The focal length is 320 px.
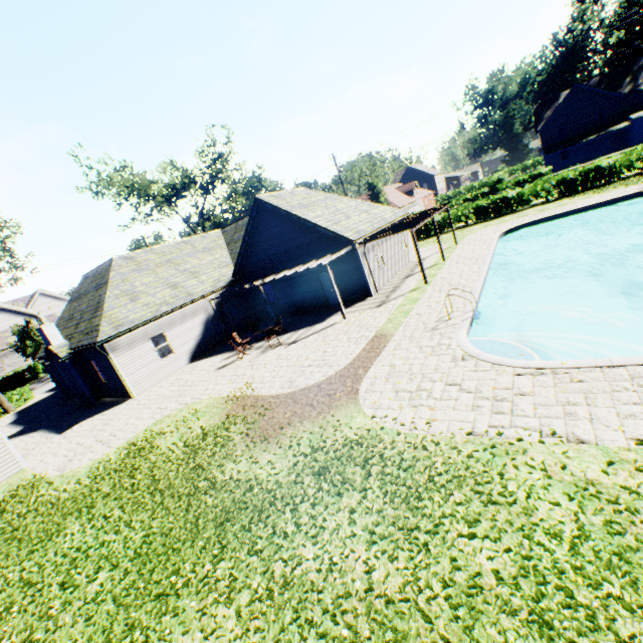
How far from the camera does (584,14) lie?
59938 mm

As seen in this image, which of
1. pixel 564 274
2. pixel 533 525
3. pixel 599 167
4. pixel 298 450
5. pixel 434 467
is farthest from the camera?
pixel 599 167

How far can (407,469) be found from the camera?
19.5 feet

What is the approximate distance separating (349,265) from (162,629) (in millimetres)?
16620

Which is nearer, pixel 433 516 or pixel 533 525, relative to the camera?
pixel 533 525

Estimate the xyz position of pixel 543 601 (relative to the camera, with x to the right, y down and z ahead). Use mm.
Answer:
(2486, 3140, 3607)

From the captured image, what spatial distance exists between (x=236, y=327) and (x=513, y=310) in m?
17.3

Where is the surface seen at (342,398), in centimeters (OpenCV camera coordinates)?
(60, 223, 934)

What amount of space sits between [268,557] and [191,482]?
3.64m

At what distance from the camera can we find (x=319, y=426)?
27.2 feet

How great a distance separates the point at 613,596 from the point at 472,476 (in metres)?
2.07

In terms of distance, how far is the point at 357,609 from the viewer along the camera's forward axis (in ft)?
13.7

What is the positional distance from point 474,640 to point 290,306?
19877mm

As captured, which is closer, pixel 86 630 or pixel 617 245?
pixel 86 630

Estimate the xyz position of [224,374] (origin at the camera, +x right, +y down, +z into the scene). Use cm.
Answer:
(-464, 253, 1539)

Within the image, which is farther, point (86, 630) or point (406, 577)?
point (86, 630)

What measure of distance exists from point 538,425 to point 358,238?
1385 centimetres

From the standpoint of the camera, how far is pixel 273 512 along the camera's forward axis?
20.2 feet

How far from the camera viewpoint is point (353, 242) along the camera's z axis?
17.6m

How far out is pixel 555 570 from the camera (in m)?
3.83

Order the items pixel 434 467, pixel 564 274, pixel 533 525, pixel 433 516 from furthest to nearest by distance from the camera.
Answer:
pixel 564 274 → pixel 434 467 → pixel 433 516 → pixel 533 525

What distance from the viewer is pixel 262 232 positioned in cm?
2102

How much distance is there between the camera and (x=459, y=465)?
5699 mm
